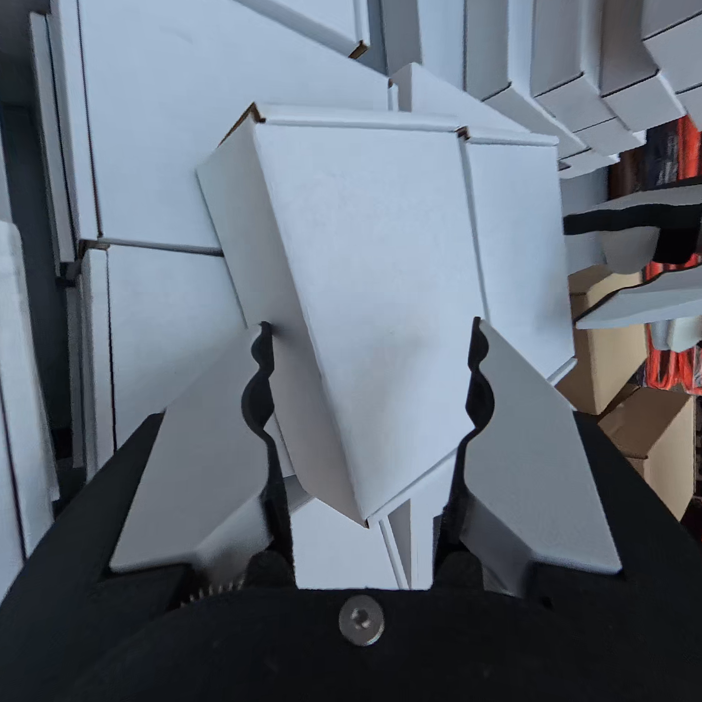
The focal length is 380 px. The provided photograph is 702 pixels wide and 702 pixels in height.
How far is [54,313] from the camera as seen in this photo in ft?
0.815

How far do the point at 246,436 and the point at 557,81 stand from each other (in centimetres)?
49.9

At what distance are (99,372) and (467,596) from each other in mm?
144

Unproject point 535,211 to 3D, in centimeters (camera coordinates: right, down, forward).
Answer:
(11.4, -8.5, 22.7)

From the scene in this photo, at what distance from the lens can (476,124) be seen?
0.272m

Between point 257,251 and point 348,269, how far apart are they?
3.4 cm

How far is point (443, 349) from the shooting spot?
0.572ft

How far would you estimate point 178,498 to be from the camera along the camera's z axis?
7.2 centimetres

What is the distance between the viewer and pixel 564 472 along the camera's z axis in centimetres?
7.2

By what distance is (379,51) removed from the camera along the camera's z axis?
423 mm

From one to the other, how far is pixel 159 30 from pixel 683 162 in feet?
3.178

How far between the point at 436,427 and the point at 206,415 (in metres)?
0.110

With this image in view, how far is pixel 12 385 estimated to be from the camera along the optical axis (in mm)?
87

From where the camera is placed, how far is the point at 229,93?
16.9cm

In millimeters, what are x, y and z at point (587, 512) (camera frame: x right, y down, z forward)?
(42, 29, 65)

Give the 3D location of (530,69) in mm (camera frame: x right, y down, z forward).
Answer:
(200, -311, 414)

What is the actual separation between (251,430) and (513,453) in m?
0.057

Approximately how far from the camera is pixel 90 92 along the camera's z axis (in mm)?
140
